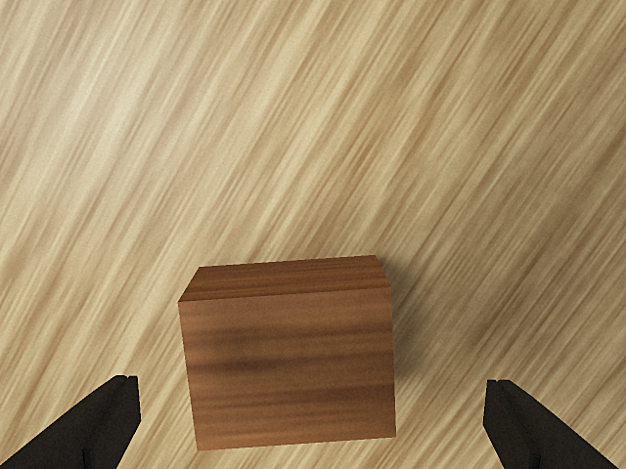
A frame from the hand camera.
Query: How far away does the block near column 290, row 353 sit from the point where this was shot?
Options: 16.1 cm | 25.0 cm
Result: 16.1 cm
Query: Which is farther away in this picture, the spot at column 595, row 443 or the spot at column 512, row 121?
Options: the spot at column 595, row 443 | the spot at column 512, row 121
Result: the spot at column 595, row 443
Query: Distance of the spot at column 595, row 443 relative to the block near column 290, row 353?
Options: 7.9 cm | 13.1 cm
Result: 13.1 cm
Query: How far apart, point to point, are the spot at column 39, row 204 and the spot at column 188, row 201?
Options: 4.9 cm | 1.1 cm | 2.3 cm
Result: 4.9 cm
Query: Checking: how far is the spot at column 128, row 294 from the spot at column 352, row 45?
Options: 11.2 cm | 5.7 cm
Result: 11.2 cm
Query: Less than 30 cm from the camera: is that where the spot at column 352, row 45 is?
Options: Yes | No
Result: Yes
